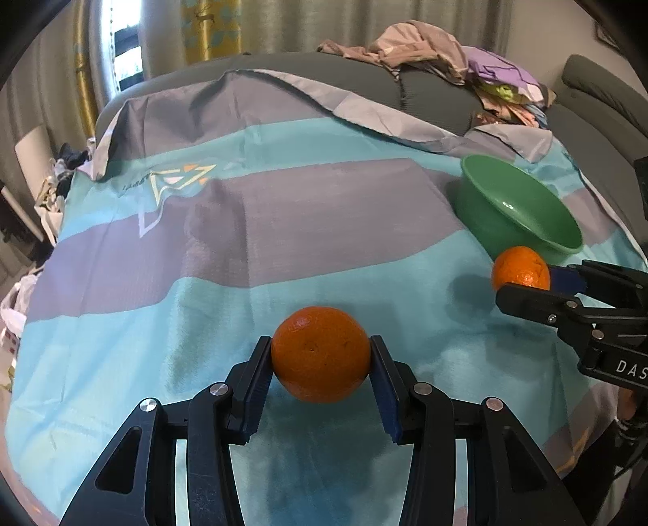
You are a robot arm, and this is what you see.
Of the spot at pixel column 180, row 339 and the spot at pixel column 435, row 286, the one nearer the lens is the spot at pixel column 180, row 339.
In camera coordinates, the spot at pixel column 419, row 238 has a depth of 0.26 m.
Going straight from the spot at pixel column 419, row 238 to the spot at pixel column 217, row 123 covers 0.46 m.
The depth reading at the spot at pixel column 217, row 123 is 0.42 m.
